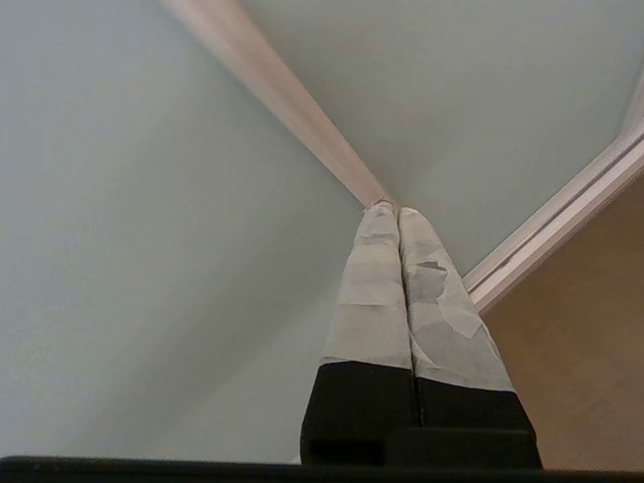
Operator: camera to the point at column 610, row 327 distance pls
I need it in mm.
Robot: 730
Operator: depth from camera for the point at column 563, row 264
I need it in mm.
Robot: 798
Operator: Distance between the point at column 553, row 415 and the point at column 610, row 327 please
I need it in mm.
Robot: 189
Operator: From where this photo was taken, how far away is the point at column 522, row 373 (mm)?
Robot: 766
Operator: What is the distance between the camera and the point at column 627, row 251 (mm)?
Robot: 758
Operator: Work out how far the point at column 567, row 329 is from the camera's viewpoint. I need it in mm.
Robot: 759
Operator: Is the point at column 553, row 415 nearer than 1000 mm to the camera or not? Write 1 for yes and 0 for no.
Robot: 1
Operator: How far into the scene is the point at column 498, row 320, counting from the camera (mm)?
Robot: 816
